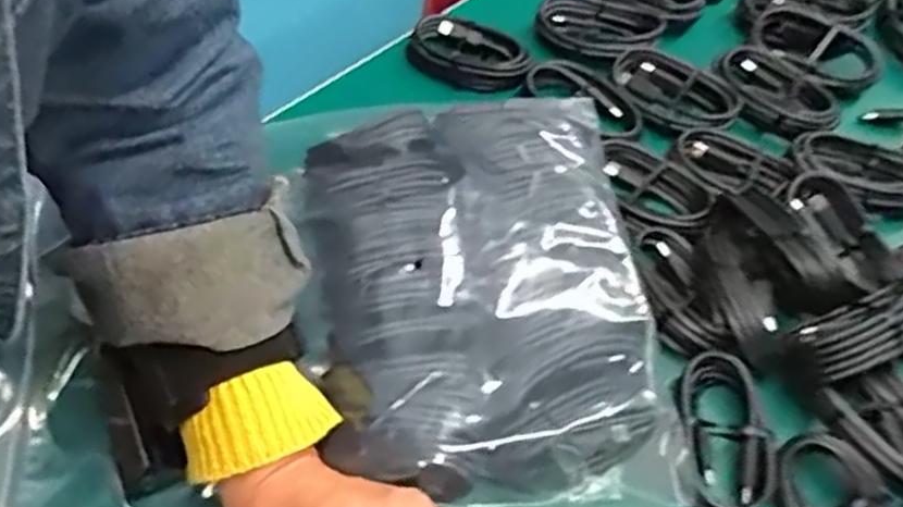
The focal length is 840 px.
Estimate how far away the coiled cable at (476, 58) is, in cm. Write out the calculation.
Opposite edges: (408, 36), (525, 75)
Real span ≈ 7.6 cm
Span in the image = √((525 - 408)² + (75 - 36)²) = 123 px
Distance from the camera = focal length · real span / span in the image = 840 · 7.6 / 123 = 51.9 cm
